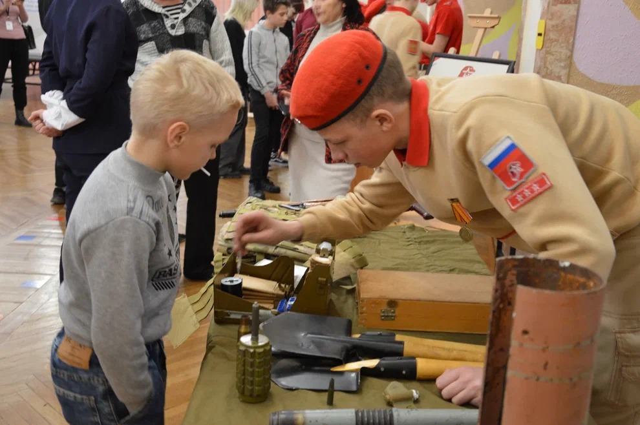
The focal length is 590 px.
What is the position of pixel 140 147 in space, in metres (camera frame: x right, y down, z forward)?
(-0.38, -0.14, 1.25)

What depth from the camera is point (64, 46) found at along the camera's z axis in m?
2.25

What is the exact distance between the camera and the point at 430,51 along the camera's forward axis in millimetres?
4094

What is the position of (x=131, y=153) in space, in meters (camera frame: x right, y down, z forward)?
(-0.40, -0.13, 1.25)

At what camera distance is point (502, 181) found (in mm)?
1020

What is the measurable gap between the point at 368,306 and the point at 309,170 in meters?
1.88

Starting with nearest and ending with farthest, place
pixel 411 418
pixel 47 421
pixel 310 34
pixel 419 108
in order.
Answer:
pixel 411 418, pixel 419 108, pixel 47 421, pixel 310 34

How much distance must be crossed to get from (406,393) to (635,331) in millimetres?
485

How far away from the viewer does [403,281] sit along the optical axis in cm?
153

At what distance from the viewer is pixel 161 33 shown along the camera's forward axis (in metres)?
2.63

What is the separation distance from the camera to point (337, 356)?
1240mm

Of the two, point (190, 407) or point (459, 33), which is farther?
point (459, 33)

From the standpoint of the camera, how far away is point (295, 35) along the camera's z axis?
497cm

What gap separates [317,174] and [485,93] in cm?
216

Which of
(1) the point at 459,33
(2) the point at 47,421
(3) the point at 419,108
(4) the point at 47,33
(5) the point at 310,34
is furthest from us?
(1) the point at 459,33

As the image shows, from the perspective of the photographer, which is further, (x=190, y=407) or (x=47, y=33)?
(x=47, y=33)

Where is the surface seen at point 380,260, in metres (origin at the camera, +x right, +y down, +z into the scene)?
(0.19, 0.15, 1.84)

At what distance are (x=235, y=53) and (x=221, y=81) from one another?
393 centimetres

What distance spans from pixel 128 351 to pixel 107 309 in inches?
4.0

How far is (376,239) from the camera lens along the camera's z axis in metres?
2.04

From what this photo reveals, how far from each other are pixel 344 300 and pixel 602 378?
650 millimetres

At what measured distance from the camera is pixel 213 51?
110 inches

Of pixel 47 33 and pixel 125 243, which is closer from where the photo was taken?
pixel 125 243
